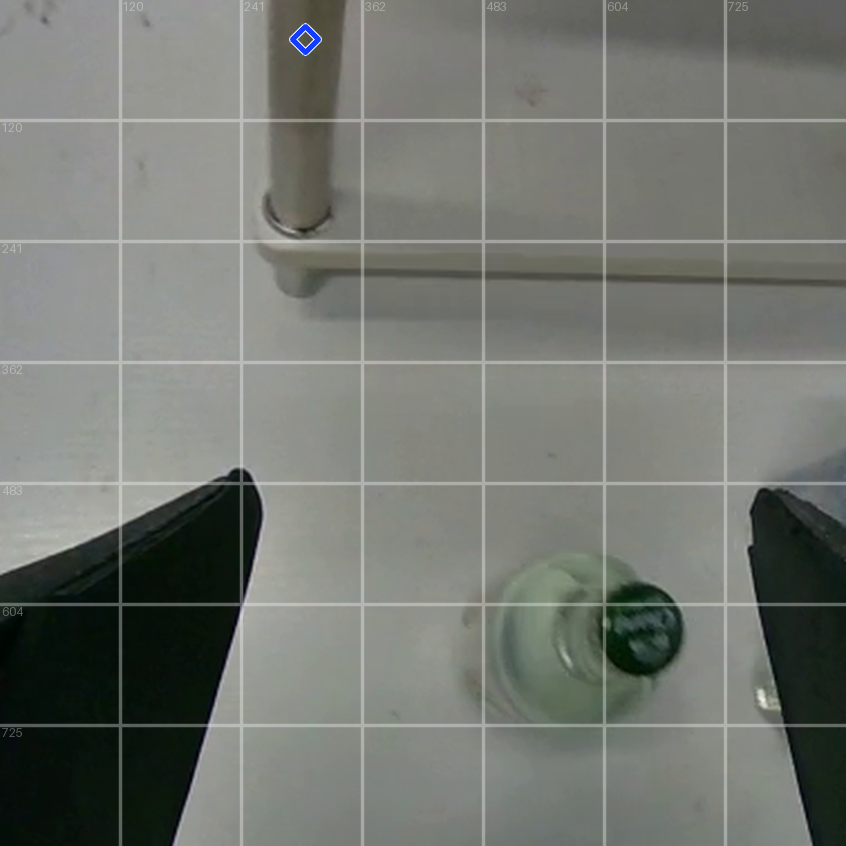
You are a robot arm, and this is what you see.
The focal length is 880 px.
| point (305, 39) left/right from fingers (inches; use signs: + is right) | -2.6 |
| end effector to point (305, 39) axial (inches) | 6.7 |
